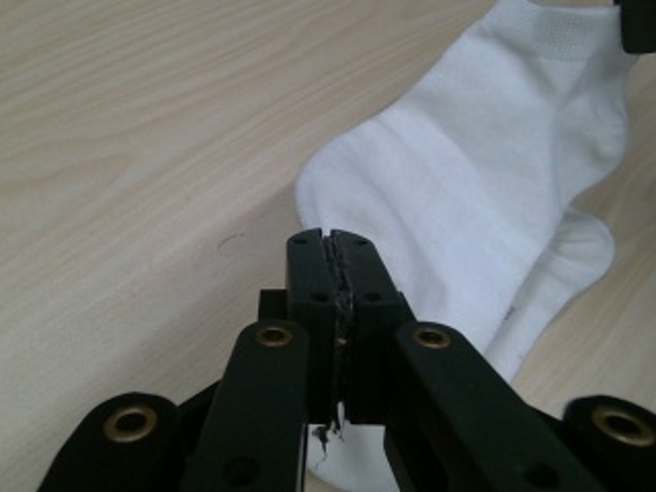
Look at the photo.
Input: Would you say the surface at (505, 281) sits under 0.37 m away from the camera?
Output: Yep
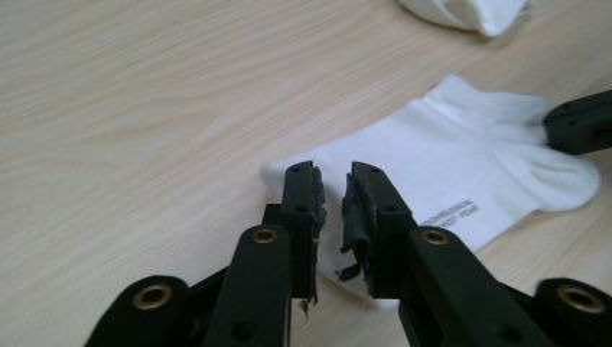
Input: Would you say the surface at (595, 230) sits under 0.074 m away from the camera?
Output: Nope
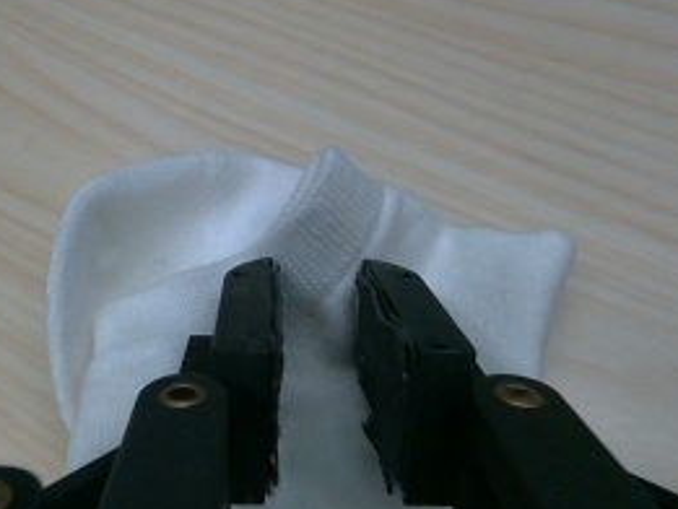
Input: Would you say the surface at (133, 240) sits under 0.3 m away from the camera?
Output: Yep
